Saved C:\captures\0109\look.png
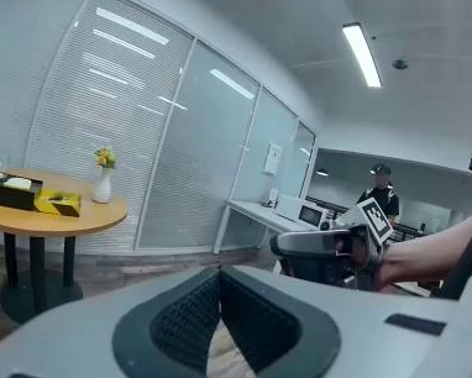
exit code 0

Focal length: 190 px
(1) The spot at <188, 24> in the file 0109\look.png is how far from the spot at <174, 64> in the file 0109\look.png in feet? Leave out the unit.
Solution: 1.7
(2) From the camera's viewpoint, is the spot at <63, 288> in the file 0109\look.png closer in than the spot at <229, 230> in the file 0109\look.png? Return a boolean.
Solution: True
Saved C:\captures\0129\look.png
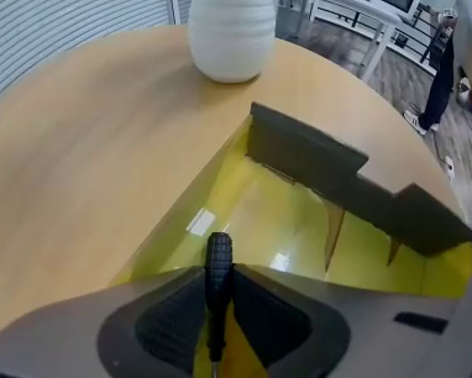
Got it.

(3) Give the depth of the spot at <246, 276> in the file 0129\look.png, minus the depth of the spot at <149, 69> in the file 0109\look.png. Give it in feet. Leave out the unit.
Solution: -4.1
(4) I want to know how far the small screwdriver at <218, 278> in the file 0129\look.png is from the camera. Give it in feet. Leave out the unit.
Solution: 0.4
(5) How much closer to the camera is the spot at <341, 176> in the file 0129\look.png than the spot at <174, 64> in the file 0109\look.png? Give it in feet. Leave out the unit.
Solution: 4.5
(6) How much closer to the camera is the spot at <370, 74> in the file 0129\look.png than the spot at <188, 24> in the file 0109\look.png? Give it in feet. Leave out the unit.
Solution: 0.8
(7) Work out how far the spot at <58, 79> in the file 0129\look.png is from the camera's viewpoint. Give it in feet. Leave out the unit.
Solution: 0.8
